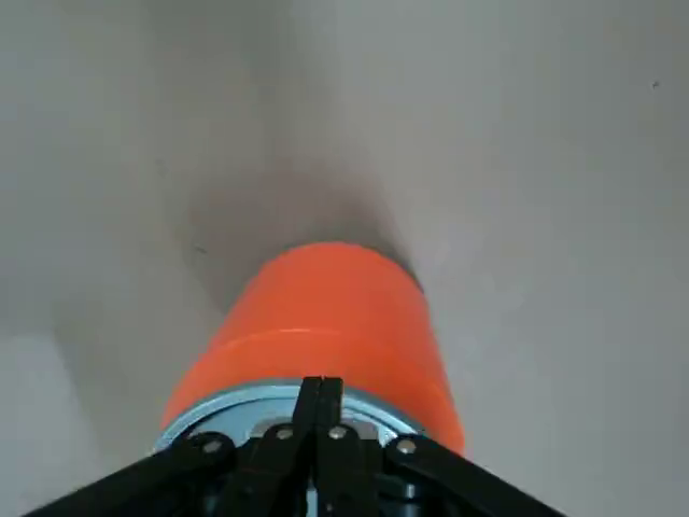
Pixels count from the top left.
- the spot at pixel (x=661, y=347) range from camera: 0.385m
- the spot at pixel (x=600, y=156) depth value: 0.334m
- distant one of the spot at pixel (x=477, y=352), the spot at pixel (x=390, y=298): The spot at pixel (x=477, y=352)
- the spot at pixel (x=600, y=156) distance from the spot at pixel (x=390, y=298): 0.214m
